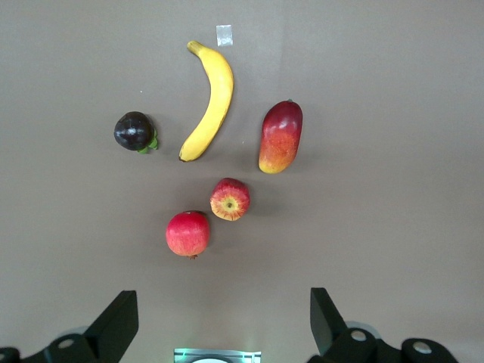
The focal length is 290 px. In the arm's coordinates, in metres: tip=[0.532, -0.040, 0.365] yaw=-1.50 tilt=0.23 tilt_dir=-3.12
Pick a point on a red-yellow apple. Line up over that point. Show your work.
Red-yellow apple: pixel (231, 198)
Going straight down, the gripper lands at: (240, 153)
Gap right in the picture ≈ -0.015 m
Gap up in the picture ≈ -0.060 m
Picture right, in the arm's axes = (cos(yaw), sin(yaw)) = (cos(-1.50), sin(-1.50)) = (0.071, -0.997)
Picture up, in the arm's axes = (-sin(yaw), cos(yaw)) = (0.997, 0.071)
Move = gap right × picture right + gap up × picture up = -0.015 × (0.071, -0.997) + (-0.060) × (0.997, 0.071) = (-0.061, 0.011) m
Goal = tip + move = (0.532, -0.040) + (-0.061, 0.011) = (0.471, -0.029) m
Distance to move = √((-0.061)² + 0.011²) = 0.062 m
Lined up to begin with (within 0.02 m)? 0.062 ≥ 0.02, so no
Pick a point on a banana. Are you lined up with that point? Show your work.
Banana: pixel (217, 69)
Going straight down, the gripper lands at: (240, 153)
Gap right in the picture ≈ -0.031 m
Gap up in the picture ≈ 0.137 m
Picture right, in the arm's axes = (cos(yaw), sin(yaw)) = (cos(-1.50), sin(-1.50)) = (0.071, -0.997)
Picture up, in the arm's axes = (-sin(yaw), cos(yaw)) = (0.997, 0.071)
Move = gap right × picture right + gap up × picture up = -0.031 × (0.071, -0.997) + 0.137 × (0.997, 0.071) = (0.134, 0.041) m
Goal = tip + move = (0.532, -0.040) + (0.134, 0.041) = (0.666, 0.001) m
Distance to move = √(0.134² + 0.041²) = 0.140 m
Lined up (within 0.02 m)? 0.140 ≥ 0.02, so no
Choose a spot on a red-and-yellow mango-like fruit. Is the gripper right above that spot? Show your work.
Red-and-yellow mango-like fruit: pixel (283, 120)
Going straight down, the gripper lands at: (240, 153)
Gap right in the picture ≈ 0.068 m
Gap up in the picture ≈ 0.061 m
Picture right, in the arm's axes = (cos(yaw), sin(yaw)) = (cos(-1.50), sin(-1.50)) = (0.071, -0.997)
Picture up, in the arm's axes = (-sin(yaw), cos(yaw)) = (0.997, 0.071)
Move = gap right × picture right + gap up × picture up = 0.068 × (0.071, -0.997) + 0.061 × (0.997, 0.071) = (0.066, -0.063) m
Goal = tip + move = (0.532, -0.040) + (0.066, -0.063) = (0.598, -0.103) m
Distance to move = √(0.066² + (-0.063)²) = 0.091 m
Lined up (within 0.02 m)? 0.091 ≥ 0.02, so no
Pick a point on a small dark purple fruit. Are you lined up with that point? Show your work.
Small dark purple fruit: pixel (134, 132)
Going straight down, the gripper lands at: (240, 153)
Gap right in the picture ≈ -0.162 m
Gap up in the picture ≈ 0.048 m
Picture right, in the arm's axes = (cos(yaw), sin(yaw)) = (cos(-1.50), sin(-1.50)) = (0.071, -0.997)
Picture up, in the arm's axes = (-sin(yaw), cos(yaw)) = (0.997, 0.071)
Move = gap right × picture right + gap up × picture up = -0.162 × (0.071, -0.997) + 0.048 × (0.997, 0.071) = (0.036, 0.165) m
Goal = tip + move = (0.532, -0.040) + (0.036, 0.165) = (0.568, 0.125) m
Distance to move = √(0.036² + 0.165²) = 0.169 m
Lined up (within 0.02 m)? 0.169 ≥ 0.02, so no
